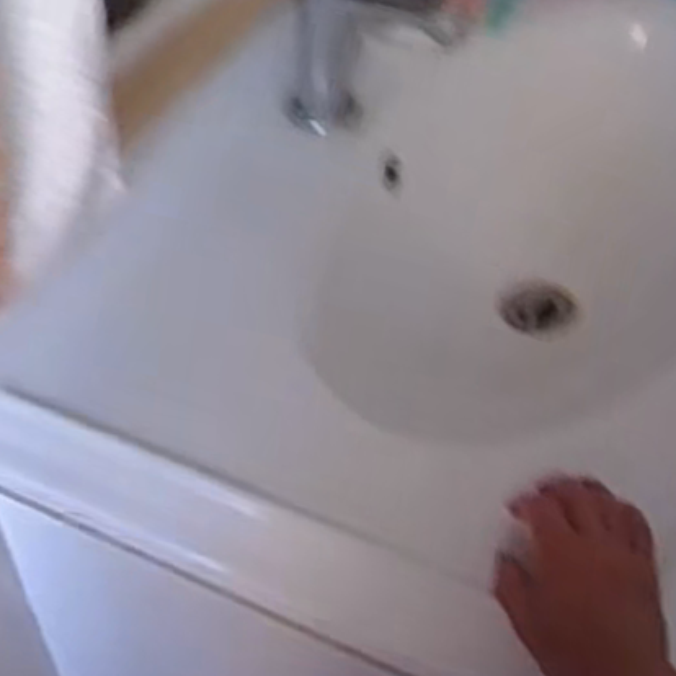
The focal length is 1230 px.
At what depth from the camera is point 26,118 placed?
0.44 meters

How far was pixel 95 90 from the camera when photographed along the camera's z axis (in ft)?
1.51

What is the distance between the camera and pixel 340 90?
984mm

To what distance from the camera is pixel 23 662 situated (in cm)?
102.0

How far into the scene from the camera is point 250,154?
0.96 meters

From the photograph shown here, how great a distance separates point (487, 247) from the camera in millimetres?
993

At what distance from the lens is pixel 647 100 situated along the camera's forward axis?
105.3cm

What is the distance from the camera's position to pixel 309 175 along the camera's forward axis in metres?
0.98
